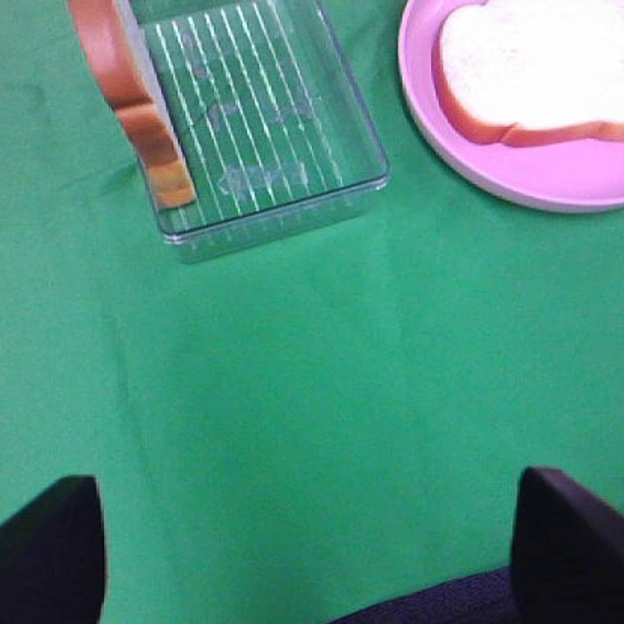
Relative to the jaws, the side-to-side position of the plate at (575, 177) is 17.2 centimeters to the right.
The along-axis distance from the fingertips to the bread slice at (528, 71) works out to 38.8 centimeters.
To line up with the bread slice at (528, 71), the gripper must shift right.
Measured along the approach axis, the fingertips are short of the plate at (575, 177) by 36.4 centimeters.
